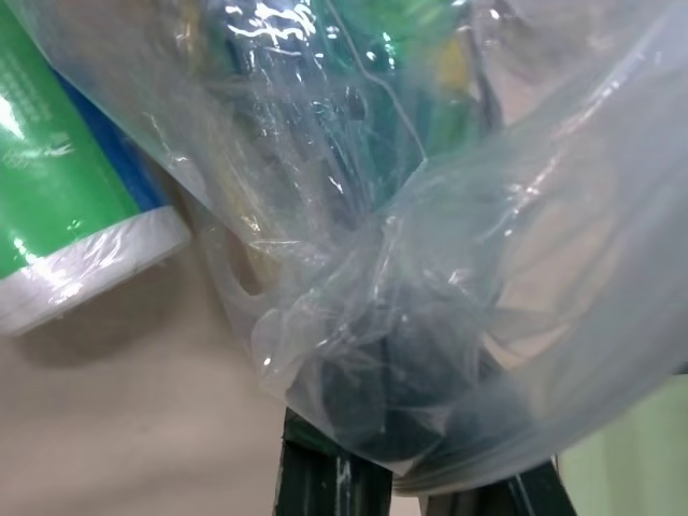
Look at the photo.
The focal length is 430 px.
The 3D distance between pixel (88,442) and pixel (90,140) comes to 10 cm.
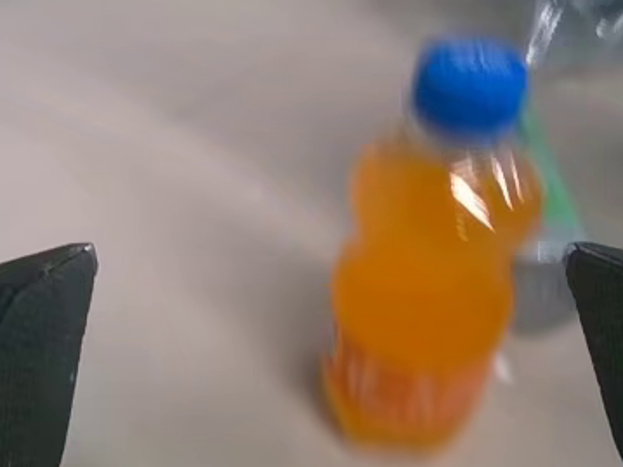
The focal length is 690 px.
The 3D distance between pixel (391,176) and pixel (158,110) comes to 26 cm.
